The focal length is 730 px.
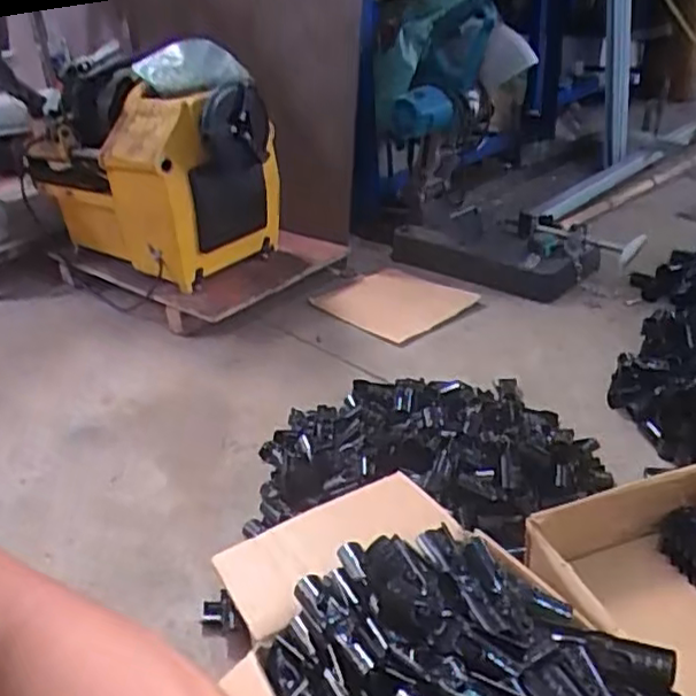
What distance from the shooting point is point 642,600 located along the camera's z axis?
883 millimetres

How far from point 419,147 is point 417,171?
0.292 ft

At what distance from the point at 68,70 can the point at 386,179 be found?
0.80 m

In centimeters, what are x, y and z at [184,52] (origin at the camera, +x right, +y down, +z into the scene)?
(-34.0, -61.4, 151.1)

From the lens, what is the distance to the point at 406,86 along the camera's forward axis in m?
1.71

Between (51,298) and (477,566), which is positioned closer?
(477,566)

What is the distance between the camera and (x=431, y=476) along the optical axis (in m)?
0.96

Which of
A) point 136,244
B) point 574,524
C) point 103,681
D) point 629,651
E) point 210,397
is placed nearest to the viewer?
point 103,681

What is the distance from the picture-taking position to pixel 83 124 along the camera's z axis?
1.51 metres

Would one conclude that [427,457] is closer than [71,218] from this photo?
Yes

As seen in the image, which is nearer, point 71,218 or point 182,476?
point 182,476

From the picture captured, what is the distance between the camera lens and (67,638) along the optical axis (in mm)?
315

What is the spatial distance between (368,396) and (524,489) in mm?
338

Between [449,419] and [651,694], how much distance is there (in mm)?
541

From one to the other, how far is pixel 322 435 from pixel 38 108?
105.3cm

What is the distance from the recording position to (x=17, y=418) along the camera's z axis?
1319 mm

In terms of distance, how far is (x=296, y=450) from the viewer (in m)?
1.12

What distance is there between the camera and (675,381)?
1.18 meters

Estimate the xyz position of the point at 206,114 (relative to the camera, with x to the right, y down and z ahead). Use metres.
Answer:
(-0.268, -0.441, 1.373)

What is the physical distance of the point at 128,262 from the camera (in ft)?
5.27

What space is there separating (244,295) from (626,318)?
2.561 feet

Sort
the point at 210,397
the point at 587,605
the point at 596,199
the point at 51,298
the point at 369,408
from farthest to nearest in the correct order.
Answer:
1. the point at 596,199
2. the point at 51,298
3. the point at 210,397
4. the point at 369,408
5. the point at 587,605

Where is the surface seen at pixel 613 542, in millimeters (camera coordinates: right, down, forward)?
(337, 246, 921)
